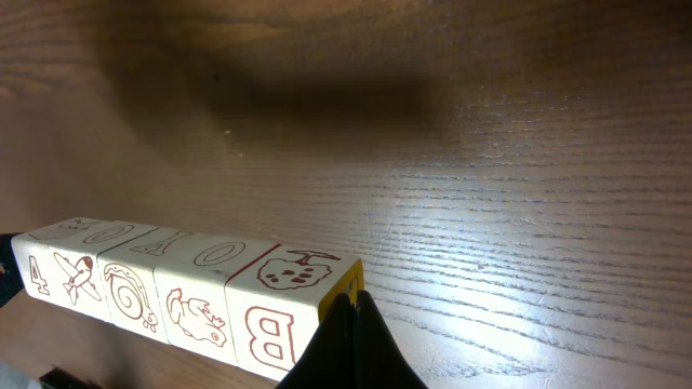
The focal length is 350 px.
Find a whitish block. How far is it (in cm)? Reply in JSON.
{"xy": [282, 292], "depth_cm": 9.6}
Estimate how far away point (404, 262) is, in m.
0.192
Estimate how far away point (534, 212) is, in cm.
15.5
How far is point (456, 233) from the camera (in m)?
0.174
